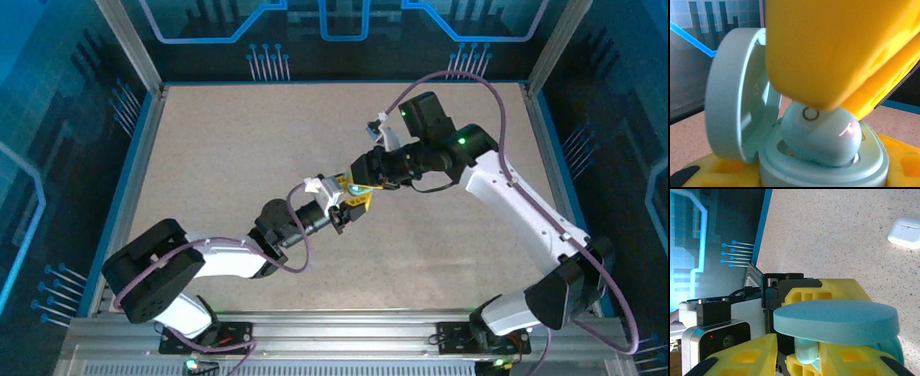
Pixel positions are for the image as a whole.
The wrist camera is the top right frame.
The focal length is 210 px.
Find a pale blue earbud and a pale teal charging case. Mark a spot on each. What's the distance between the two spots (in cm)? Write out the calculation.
Pale blue earbud: at (820, 137), depth ≈ 4.8 cm
Pale teal charging case: at (826, 172), depth ≈ 5.0 cm
Offset in the image plane ≈ 0.9 cm
Depth offset = 5.0 − 4.8 = 0.2 cm
Distance = √(offset in the image plane² + depth offset²) = √(0.9² + 0.2²) = 0.9 cm
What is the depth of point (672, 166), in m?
0.386
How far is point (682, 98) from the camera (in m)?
0.558
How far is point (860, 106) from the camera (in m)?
0.067
